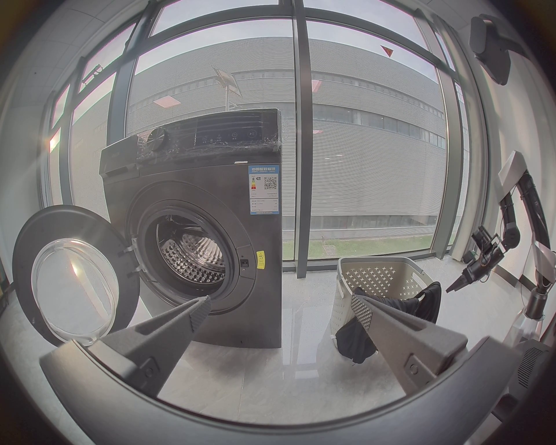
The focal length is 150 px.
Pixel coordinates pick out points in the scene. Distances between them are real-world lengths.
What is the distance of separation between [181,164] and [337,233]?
3.506 feet

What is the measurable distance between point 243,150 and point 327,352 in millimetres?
810

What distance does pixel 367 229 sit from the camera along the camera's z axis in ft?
3.576

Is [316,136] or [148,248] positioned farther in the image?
[316,136]

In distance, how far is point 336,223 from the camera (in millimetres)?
1069

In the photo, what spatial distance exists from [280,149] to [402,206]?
4.179 feet

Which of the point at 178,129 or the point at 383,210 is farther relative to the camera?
the point at 383,210

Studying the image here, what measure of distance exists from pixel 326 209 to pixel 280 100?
806 mm

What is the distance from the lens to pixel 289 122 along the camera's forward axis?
84.2cm

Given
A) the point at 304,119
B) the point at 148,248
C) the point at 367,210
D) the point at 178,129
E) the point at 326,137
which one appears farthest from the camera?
the point at 367,210

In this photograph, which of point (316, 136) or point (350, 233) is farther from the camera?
point (350, 233)

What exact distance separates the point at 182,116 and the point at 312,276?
1508 mm

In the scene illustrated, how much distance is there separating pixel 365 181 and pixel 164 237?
1217mm

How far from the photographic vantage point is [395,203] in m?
1.020

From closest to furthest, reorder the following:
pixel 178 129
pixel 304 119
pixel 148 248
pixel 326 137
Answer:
pixel 178 129
pixel 148 248
pixel 304 119
pixel 326 137

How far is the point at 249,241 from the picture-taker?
370 mm

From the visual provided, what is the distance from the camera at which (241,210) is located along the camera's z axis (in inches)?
13.50

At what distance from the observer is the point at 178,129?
280 millimetres

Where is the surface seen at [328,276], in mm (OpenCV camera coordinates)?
(380, 398, 1046)

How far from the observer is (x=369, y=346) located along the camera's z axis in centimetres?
34.5

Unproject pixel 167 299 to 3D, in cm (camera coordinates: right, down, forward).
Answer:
(-41.6, 29.1, 44.8)

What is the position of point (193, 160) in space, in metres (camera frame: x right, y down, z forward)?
(-0.191, -0.141, 0.299)

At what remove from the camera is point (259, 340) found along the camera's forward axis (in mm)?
509
